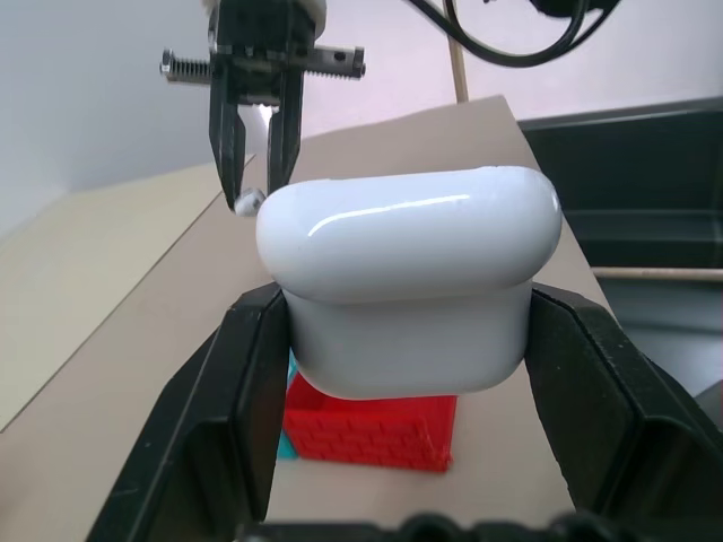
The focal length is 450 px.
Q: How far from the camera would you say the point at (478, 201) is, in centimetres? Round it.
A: 7 cm.
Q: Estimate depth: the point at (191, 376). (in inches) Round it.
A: About 3 in from the camera.
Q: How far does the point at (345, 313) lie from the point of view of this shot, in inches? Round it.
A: The depth is 3 in.
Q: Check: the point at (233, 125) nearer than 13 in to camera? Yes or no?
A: yes
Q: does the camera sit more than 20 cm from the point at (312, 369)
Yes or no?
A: no
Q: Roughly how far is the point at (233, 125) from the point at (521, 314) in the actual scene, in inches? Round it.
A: I get 7 in.
